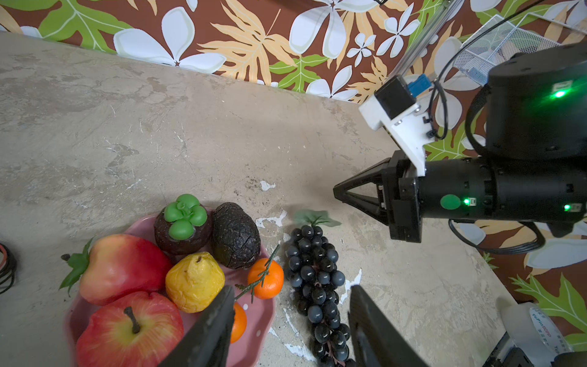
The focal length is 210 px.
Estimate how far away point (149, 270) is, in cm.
20.0
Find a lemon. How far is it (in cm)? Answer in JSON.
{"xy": [194, 279], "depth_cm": 19.8}
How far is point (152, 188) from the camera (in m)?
0.29
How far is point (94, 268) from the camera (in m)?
0.17
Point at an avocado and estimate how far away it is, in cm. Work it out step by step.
Position in the image: (235, 232)
Edge pixels: (212, 235), (259, 235)
Size in pixels = 259 - 212 = 47 px
True size ~ 5.4 cm
Depth = focal length * true size / size in pixels = 210 * 5.4 / 47 = 24.1 cm
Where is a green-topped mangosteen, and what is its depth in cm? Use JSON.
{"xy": [182, 223], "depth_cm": 21.6}
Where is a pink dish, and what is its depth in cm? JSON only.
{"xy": [245, 349], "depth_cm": 22.5}
